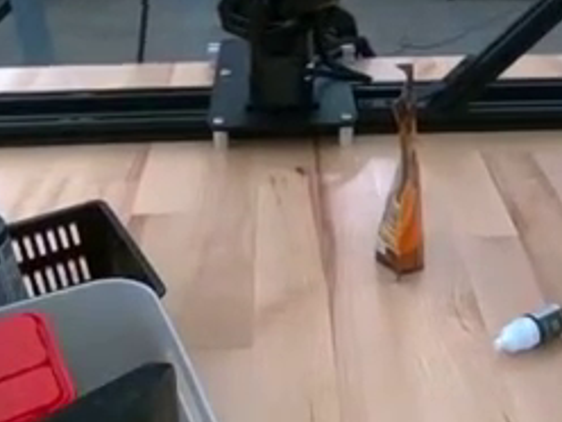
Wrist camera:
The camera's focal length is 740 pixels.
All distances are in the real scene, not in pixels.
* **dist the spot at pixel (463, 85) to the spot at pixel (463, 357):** 29.7 cm
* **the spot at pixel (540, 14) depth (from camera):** 59.3 cm
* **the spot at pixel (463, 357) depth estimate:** 40.4 cm
